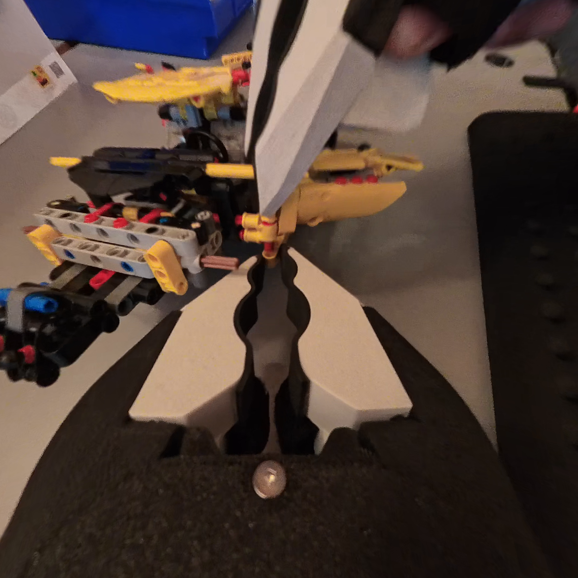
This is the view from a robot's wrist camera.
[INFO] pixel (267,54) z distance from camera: 0.099 m
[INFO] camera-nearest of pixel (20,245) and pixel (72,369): Pixel (72,369)
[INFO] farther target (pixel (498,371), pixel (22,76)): Pixel (22,76)
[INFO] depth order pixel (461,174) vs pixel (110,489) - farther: Pixel (461,174)
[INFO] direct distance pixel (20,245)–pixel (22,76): 0.191 m
